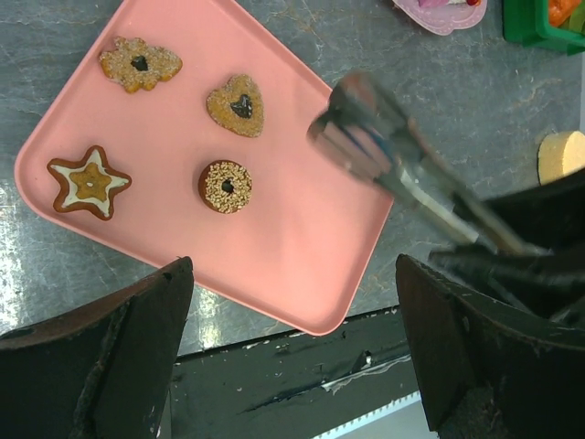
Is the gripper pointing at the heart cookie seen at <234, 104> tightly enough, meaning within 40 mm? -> no
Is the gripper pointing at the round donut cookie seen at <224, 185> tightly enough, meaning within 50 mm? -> no
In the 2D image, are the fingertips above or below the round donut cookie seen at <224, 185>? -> below
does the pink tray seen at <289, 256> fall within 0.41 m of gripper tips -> yes
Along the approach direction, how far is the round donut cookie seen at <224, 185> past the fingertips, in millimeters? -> 131
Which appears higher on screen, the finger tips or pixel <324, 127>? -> pixel <324, 127>
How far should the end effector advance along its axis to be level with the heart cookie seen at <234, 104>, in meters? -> 0.19
